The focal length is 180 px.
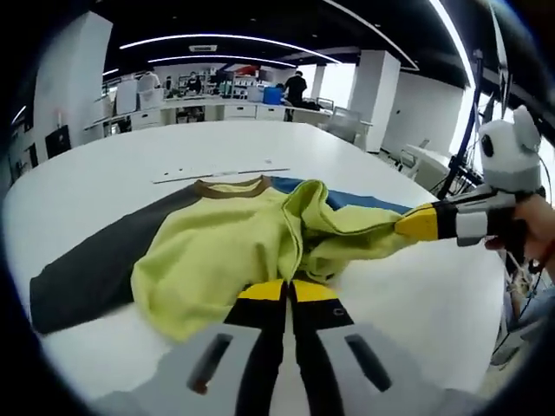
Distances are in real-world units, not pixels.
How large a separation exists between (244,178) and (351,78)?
232.37 inches

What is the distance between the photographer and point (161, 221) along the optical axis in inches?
8.29

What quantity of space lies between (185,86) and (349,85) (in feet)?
16.130

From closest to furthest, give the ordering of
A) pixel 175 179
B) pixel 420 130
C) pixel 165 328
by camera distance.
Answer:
1. pixel 165 328
2. pixel 175 179
3. pixel 420 130

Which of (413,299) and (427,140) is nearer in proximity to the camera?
(413,299)

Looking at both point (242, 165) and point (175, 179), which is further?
point (242, 165)

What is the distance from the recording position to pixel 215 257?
0.166 m

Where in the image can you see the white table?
[103,165]

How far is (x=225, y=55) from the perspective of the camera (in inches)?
176.39

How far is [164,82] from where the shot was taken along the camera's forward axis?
12.654 ft

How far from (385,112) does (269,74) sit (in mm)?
3427

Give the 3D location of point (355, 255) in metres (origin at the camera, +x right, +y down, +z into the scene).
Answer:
(0.063, 0.046, 0.151)

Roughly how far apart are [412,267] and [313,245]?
18.0 centimetres

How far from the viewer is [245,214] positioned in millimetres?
237

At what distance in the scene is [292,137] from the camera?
0.686m

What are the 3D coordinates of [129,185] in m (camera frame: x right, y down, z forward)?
(-0.311, -0.036, 0.265)

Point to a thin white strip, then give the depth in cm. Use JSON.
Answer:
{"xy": [217, 173], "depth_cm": 35.0}

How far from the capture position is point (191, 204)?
0.834 feet

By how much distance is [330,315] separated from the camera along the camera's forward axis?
0.072 m
